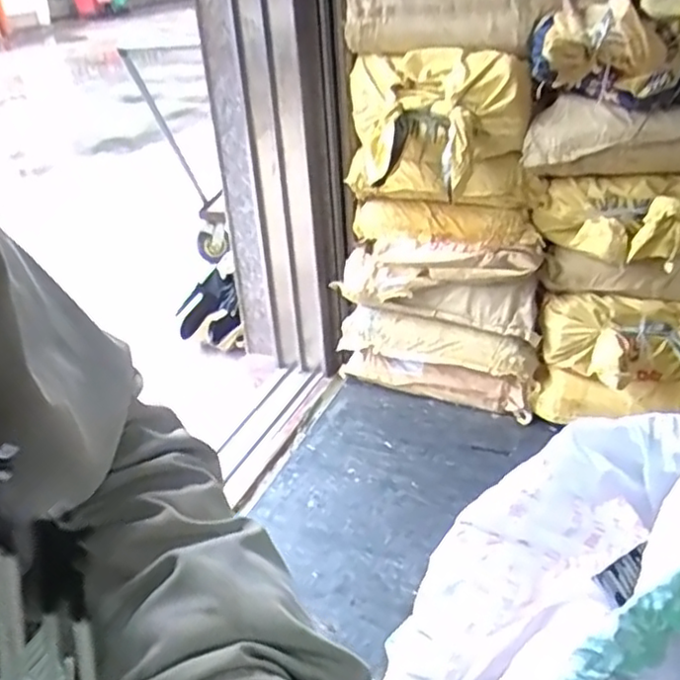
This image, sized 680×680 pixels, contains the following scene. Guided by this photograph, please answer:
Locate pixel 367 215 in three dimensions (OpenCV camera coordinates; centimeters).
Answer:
(6.5, -29.8, 165.0)

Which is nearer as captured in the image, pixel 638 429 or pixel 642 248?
pixel 638 429

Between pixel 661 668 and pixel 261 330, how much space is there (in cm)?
165.5

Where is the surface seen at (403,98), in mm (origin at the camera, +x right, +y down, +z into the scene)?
(137, -519, 1476)

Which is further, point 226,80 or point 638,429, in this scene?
point 226,80

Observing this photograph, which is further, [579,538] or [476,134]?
[476,134]

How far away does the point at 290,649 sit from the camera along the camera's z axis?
0.25 meters

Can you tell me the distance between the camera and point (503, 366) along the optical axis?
1613 mm

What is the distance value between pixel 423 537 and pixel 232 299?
3.730 ft

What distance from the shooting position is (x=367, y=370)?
1.82m

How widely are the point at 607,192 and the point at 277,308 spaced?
2.987ft

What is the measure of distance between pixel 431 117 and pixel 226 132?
0.55 metres

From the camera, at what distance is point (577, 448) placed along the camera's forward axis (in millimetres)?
620

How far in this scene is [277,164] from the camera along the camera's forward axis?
169.2cm

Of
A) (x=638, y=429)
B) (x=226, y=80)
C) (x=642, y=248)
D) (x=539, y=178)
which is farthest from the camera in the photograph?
(x=226, y=80)

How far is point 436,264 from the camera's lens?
1.57 m

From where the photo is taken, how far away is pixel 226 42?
1.59 m

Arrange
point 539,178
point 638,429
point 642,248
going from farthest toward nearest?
point 539,178, point 642,248, point 638,429

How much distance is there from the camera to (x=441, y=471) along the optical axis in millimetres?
1509

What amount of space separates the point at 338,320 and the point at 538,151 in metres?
0.66

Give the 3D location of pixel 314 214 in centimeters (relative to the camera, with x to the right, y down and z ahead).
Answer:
(-6.3, -31.3, 171.8)

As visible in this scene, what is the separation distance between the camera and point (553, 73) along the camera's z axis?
1246 millimetres

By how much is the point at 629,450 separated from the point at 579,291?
0.91m
